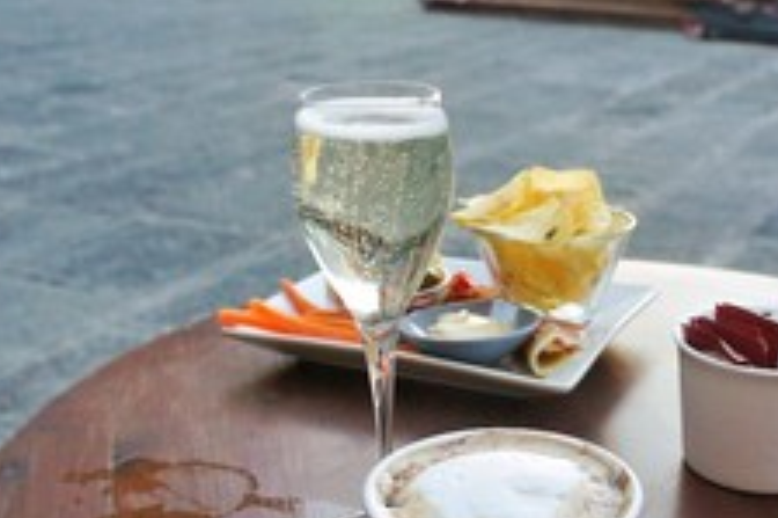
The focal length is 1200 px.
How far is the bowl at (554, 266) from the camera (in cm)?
75.5
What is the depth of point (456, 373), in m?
0.72
